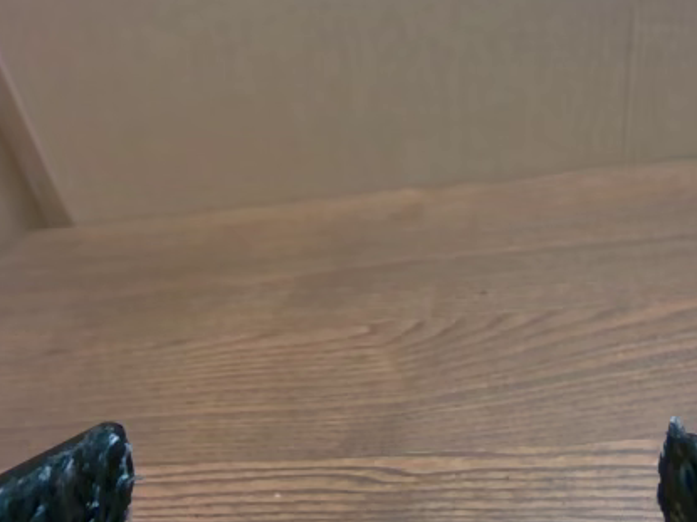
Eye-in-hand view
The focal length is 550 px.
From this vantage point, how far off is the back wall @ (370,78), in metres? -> 0.571 metres.
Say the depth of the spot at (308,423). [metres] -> 0.337 metres.
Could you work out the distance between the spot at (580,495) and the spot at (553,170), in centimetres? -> 41.2 centimetres.
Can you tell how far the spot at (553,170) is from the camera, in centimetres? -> 58.5 centimetres.
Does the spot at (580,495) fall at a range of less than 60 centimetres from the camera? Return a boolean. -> True
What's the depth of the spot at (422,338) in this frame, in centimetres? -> 38.4 centimetres.
